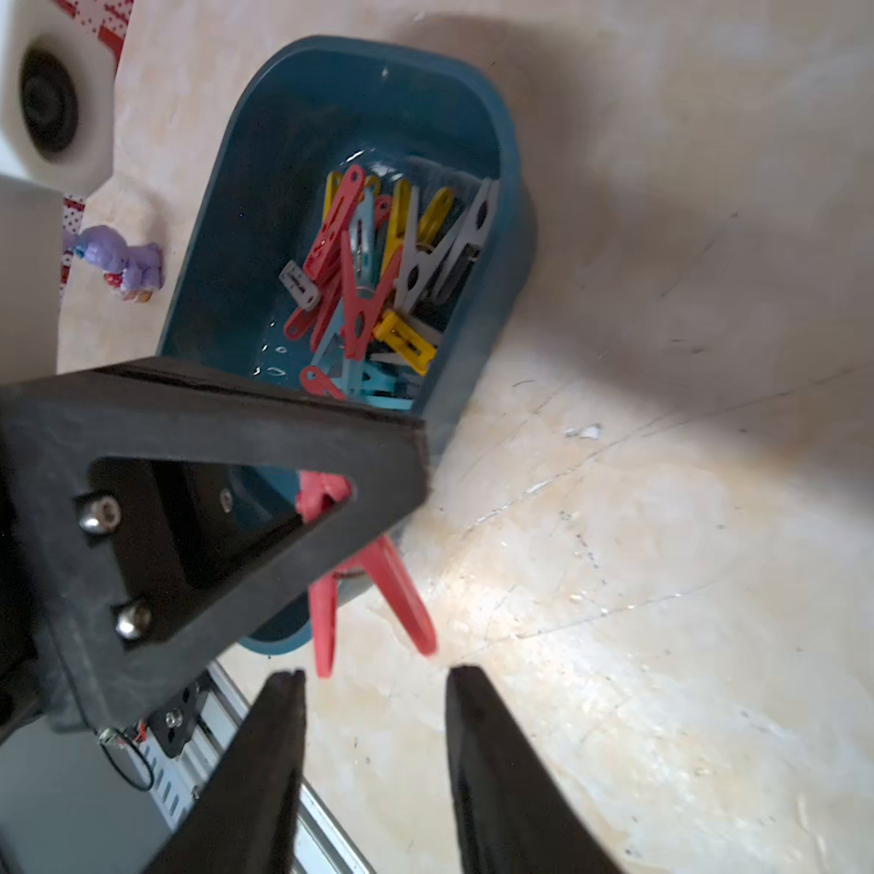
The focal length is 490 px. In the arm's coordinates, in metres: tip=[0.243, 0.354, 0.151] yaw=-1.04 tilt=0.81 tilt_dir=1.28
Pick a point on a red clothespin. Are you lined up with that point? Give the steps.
Red clothespin: at (403, 596)
Spot straight below the gripper: (571, 589)
Gap right in the picture: about -0.009 m
Gap up in the picture: about 0.016 m
Picture right, in the arm's axes = (cos(yaw), sin(yaw)) = (cos(-1.04), sin(-1.04)) = (0.506, -0.862)
Picture up, in the arm's axes = (-sin(yaw), cos(yaw)) = (0.862, 0.506)
Move = gap right * picture right + gap up * picture up = -0.009 * (0.506, -0.862) + 0.016 * (0.862, 0.506) = (0.009, 0.016) m
Target = tip + move = (0.243, 0.354) + (0.009, 0.016) = (0.252, 0.370) m
Length of the move = sqrt(0.009^2 + 0.016^2) = 0.018 m
Lined up (within 0.02 m)? 0.018 < 0.02, so yes
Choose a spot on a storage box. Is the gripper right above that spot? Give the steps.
Storage box: at (272, 151)
Spot straight below the gripper: (571, 589)
Gap right in the picture: about -0.134 m
Gap up in the picture: about 0.204 m
Picture right, in the arm's axes = (cos(yaw), sin(yaw)) = (cos(-1.04), sin(-1.04)) = (0.506, -0.862)
Picture up, in the arm's axes = (-sin(yaw), cos(yaw)) = (0.862, 0.506)
Move = gap right * picture right + gap up * picture up = -0.134 * (0.506, -0.862) + 0.204 * (0.862, 0.506) = (0.108, 0.219) m
Target = tip + move = (0.243, 0.354) + (0.108, 0.219) = (0.351, 0.573) m
Length of the move = sqrt(0.108^2 + 0.219^2) = 0.244 m
Lined up (within 0.02 m)? 0.244 >= 0.02, so no
